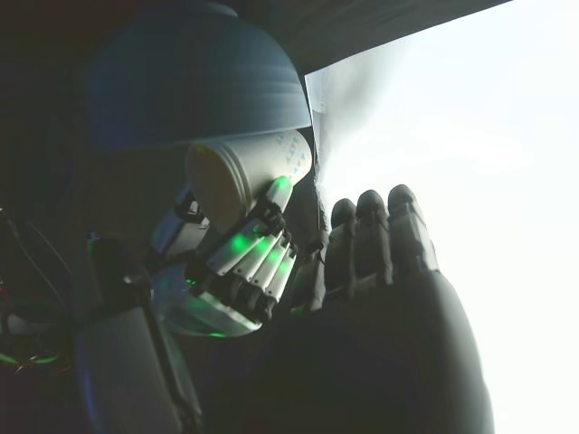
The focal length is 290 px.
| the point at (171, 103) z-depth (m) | 0.122 |
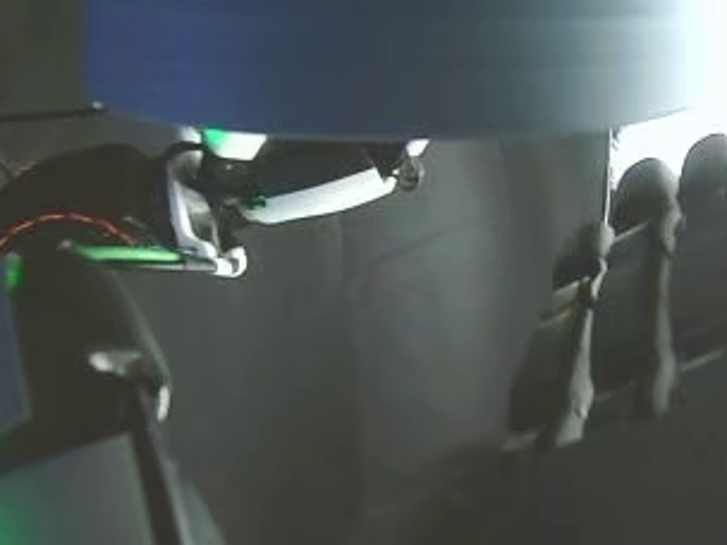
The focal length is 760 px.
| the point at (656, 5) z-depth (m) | 0.119 |
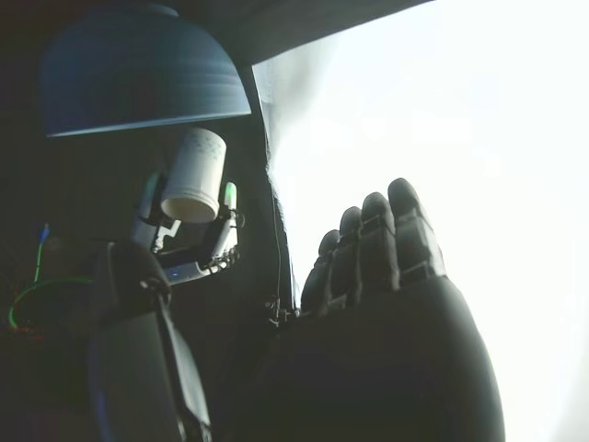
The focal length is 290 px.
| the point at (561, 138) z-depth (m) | 0.232 |
